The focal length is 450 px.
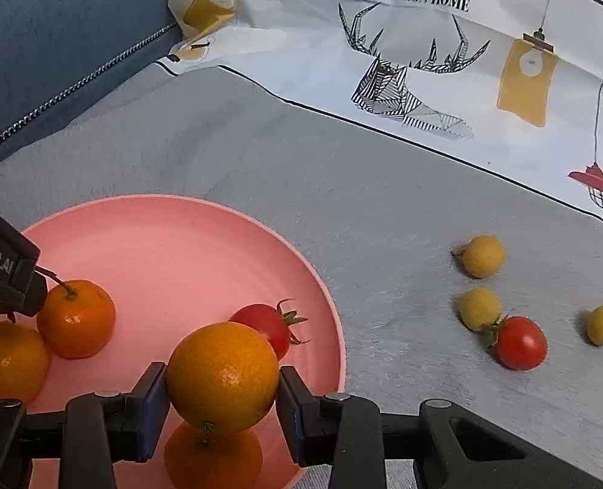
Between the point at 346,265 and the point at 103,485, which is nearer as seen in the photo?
the point at 103,485

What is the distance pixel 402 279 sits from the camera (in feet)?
0.93

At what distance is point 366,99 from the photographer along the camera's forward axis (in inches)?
17.13

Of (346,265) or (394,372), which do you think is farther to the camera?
(346,265)

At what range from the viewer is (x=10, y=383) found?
0.17 metres

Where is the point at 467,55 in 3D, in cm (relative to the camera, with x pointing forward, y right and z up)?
(46.5, 19.5, 21.3)

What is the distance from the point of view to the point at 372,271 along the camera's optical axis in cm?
28.6

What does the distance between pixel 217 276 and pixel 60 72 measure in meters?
0.24

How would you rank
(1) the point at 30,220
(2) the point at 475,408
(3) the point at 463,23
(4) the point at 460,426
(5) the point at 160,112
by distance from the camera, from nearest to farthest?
(4) the point at 460,426, (2) the point at 475,408, (1) the point at 30,220, (5) the point at 160,112, (3) the point at 463,23

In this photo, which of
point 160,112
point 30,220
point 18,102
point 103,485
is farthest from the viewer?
point 160,112

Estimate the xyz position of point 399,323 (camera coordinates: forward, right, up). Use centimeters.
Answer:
(25.9, 5.8, -4.5)

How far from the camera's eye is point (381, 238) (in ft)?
1.01

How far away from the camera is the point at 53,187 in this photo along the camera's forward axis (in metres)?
0.27

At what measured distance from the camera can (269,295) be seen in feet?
0.80

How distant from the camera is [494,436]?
0.256ft

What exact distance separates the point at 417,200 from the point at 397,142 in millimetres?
77

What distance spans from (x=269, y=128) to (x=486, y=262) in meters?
0.20

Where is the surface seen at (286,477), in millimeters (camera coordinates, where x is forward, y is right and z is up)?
(164, -3, -92)

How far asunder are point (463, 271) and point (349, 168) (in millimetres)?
121

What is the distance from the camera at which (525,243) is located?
324mm

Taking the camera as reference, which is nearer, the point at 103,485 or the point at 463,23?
the point at 103,485

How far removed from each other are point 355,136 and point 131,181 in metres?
0.19

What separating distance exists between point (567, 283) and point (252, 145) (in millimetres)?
267
